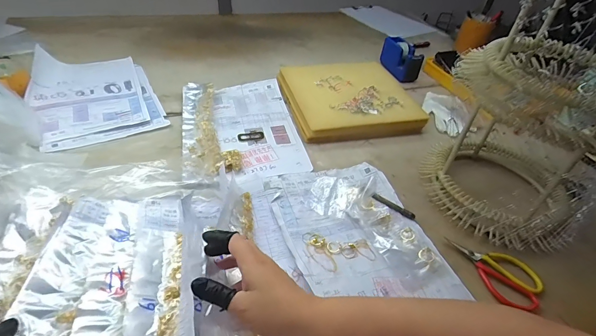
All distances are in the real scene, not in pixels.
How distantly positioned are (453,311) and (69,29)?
3.700 feet

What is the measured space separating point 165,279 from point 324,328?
0.210 metres

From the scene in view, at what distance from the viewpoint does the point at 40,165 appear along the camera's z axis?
0.481 meters

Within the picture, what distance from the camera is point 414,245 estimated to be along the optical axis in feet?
1.516

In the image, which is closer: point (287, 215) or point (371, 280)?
point (371, 280)

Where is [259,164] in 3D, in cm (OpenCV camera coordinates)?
(-6.6, -0.6, 57.6)

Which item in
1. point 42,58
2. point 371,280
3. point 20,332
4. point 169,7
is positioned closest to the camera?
point 20,332

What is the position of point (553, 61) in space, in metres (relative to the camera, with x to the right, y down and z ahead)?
(0.394, -0.164, 0.511)

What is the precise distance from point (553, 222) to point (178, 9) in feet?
6.499

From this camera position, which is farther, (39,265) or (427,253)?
(427,253)

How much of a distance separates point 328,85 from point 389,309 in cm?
53.4

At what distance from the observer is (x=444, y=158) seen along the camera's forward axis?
563 millimetres

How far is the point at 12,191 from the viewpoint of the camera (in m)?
0.442

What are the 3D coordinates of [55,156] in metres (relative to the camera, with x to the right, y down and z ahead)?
(-0.381, -0.017, 0.524)

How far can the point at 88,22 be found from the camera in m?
1.009

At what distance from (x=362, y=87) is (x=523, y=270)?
0.451 m

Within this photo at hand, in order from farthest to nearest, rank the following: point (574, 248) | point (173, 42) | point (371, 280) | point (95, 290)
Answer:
point (173, 42)
point (574, 248)
point (371, 280)
point (95, 290)

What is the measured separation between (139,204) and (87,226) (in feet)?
0.218

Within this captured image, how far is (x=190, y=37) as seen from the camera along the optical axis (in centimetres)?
97.6

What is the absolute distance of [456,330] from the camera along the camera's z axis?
273 millimetres

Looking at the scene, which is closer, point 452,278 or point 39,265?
point 39,265

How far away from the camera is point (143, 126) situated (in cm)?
62.5

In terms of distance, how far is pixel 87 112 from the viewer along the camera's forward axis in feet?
2.092
